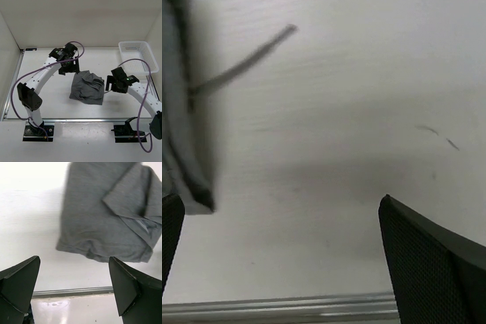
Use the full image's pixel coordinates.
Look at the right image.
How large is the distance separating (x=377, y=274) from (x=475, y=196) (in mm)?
100

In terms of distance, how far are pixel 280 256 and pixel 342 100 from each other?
0.459ft

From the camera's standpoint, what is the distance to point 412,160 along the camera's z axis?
25.0 centimetres

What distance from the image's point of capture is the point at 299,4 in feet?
0.690

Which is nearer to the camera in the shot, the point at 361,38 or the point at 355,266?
the point at 361,38

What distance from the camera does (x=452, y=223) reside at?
0.889 feet

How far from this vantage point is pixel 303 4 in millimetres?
210

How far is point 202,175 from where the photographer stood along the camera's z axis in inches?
9.79

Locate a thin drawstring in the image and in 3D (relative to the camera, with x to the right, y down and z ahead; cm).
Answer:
(246, 61), at (-5.1, -6.6, 22.4)

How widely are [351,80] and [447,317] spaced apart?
0.556ft

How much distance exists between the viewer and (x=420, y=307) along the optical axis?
10.5 centimetres

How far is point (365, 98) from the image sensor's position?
233 millimetres

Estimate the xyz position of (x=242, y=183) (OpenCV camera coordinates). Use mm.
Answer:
(-62, 16, 260)

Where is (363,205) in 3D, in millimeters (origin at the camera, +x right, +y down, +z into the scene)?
(29, 33, 266)

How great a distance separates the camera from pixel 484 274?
7.2 cm

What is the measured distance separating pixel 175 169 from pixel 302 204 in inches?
3.81

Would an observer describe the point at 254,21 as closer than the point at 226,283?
Yes
